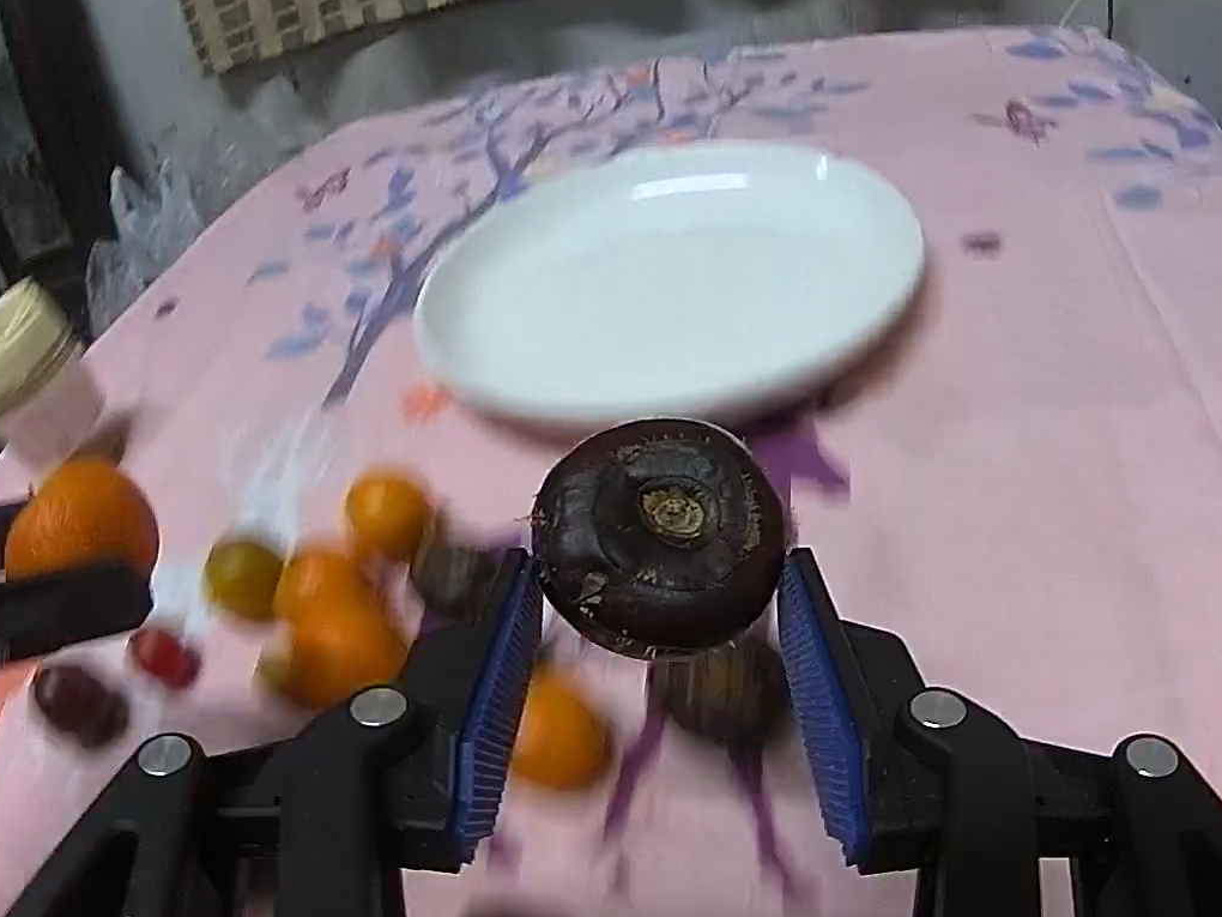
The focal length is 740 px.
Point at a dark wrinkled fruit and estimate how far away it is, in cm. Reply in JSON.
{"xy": [659, 520], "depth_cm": 12.4}
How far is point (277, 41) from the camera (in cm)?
108.5
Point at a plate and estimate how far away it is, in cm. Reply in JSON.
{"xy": [706, 283], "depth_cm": 38.1}
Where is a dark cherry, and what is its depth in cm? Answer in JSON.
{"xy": [73, 699], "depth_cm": 20.6}
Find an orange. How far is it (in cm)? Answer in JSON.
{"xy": [387, 510], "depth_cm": 26.4}
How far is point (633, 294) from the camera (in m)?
0.388
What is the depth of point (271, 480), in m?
0.328
